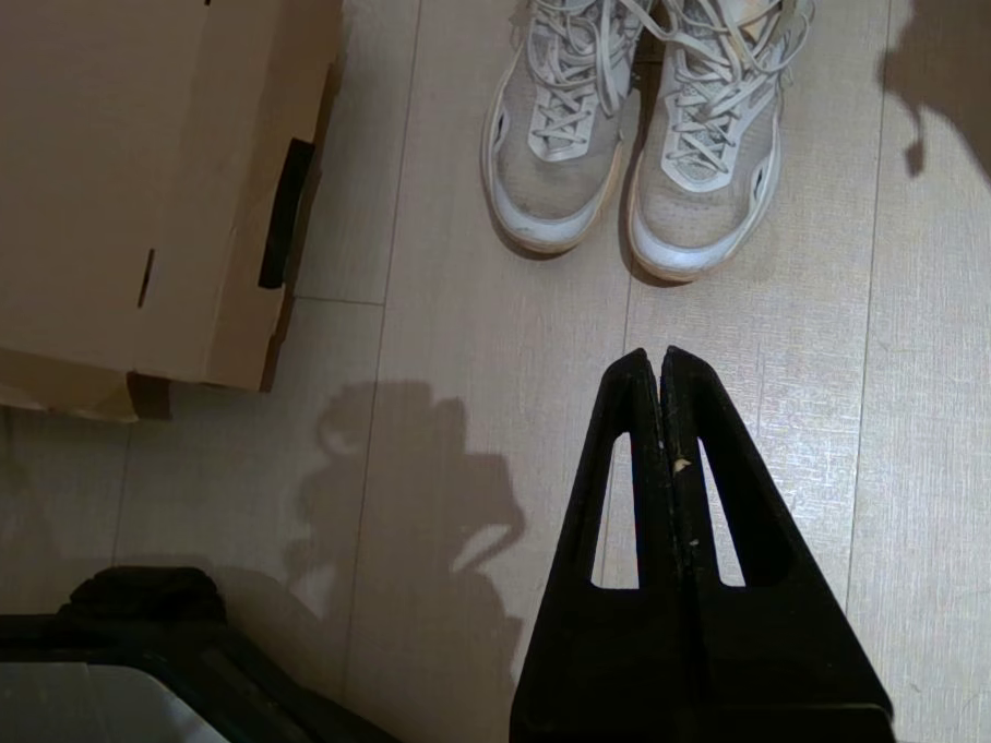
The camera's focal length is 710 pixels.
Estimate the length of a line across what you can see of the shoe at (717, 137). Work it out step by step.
Physical size ≈ 10.7 cm
Endpoints: (650, 129), (781, 146)
Size in pixels = √((781 − 650)² + (146 − 129)²) = 132 px
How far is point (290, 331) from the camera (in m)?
0.596
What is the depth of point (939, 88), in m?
0.600
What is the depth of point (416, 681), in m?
0.582
